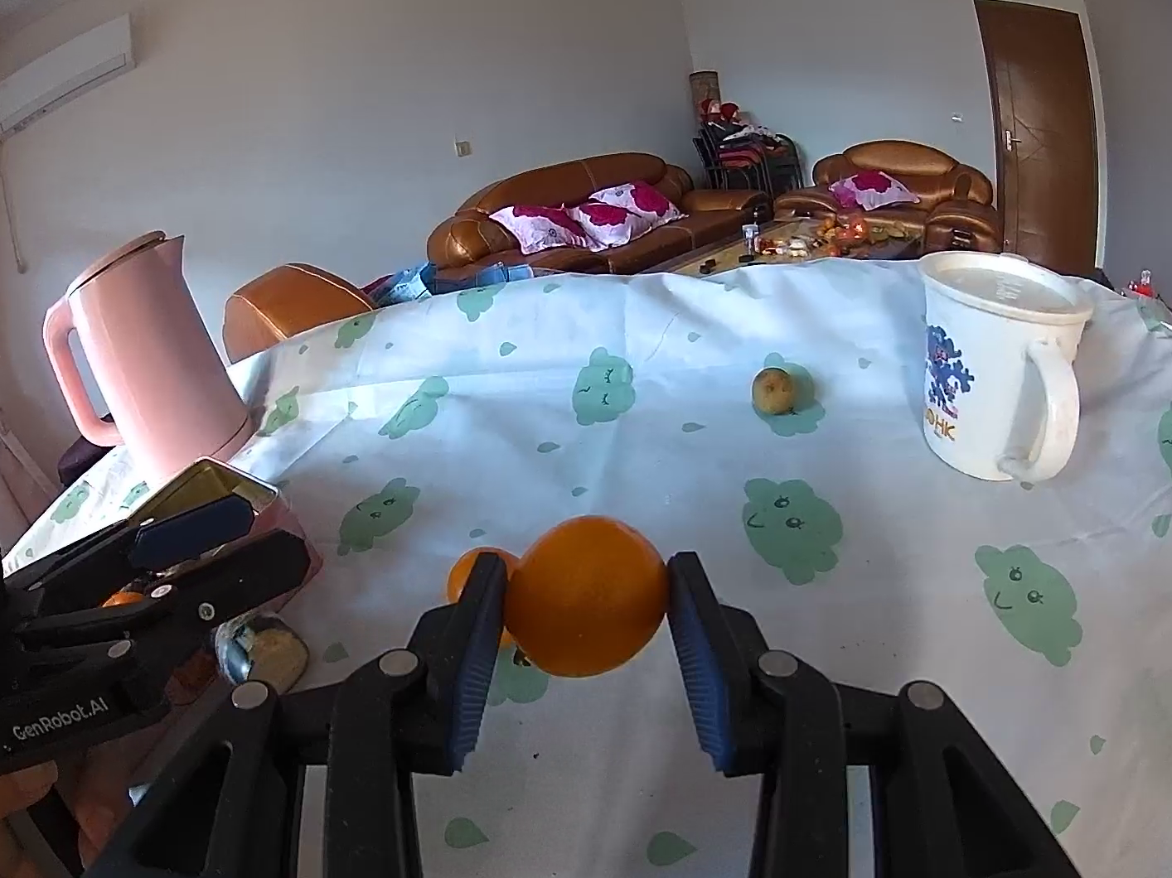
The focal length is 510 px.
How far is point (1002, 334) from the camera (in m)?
0.158
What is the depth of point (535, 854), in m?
0.113
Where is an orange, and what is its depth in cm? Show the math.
Location: (588, 590)
Endpoints: (533, 544), (639, 650)
Apparent size = √((639 - 533)² + (650 - 544)²) = 150 px
True size ≈ 3.4 cm
Distance = focal length · true size / apparent size = 510 · 3.4 / 150 = 11.6 cm
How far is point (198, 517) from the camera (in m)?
0.158
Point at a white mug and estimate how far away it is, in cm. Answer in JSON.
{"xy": [1007, 321], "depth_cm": 15.4}
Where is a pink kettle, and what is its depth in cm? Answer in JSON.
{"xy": [155, 363], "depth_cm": 32.6}
